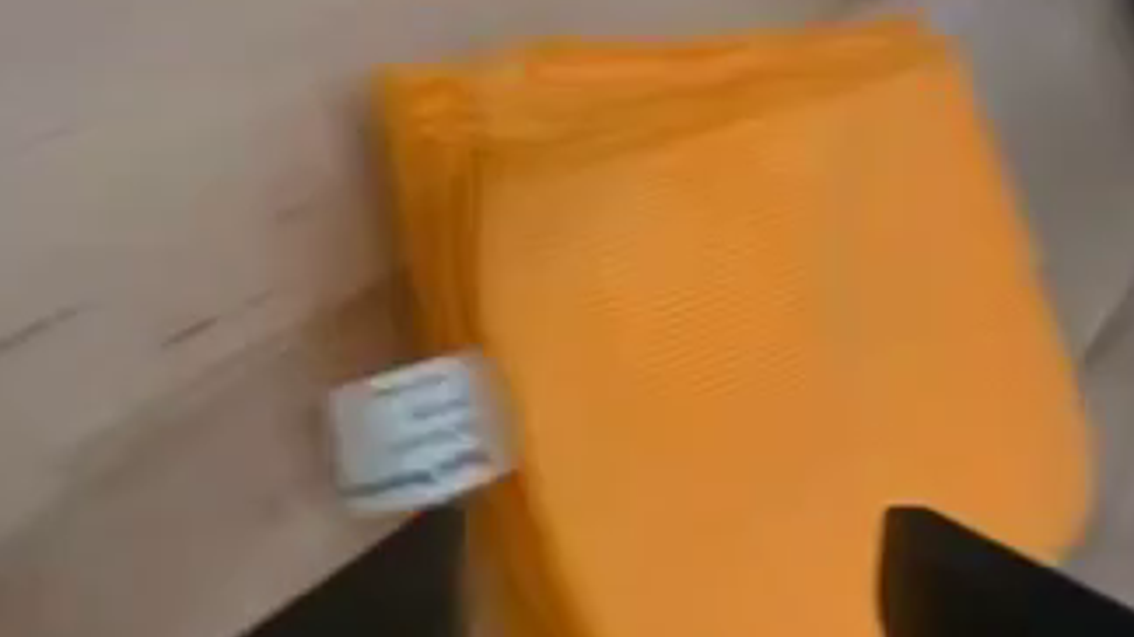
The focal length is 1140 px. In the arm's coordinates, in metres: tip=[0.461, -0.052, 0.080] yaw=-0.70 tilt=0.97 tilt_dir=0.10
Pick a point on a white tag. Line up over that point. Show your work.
White tag: at (414, 432)
Going straight down, the gripper lands at: (273, 612)
Gap right in the image ≈ 0.014 m
Gap up in the image ≈ 0.026 m
Image right, in the arm's axes = (cos(yaw), sin(yaw)) = (cos(-0.70), sin(-0.70)) = (0.765, -0.644)
Image up, in the arm's axes = (-sin(yaw), cos(yaw)) = (0.644, 0.765)
Move = gap right × image right + gap up × image up = 0.014 × (0.765, -0.644) + 0.026 × (0.644, 0.765) = (0.027, 0.011) m
Goal = tip + move = (0.461, -0.052) + (0.027, 0.011) = (0.488, -0.041) m
Distance to move = √(0.027² + 0.011²) = 0.029 m
Lined up before the move (within 0.02 m)? 0.029 ≥ 0.02, so no
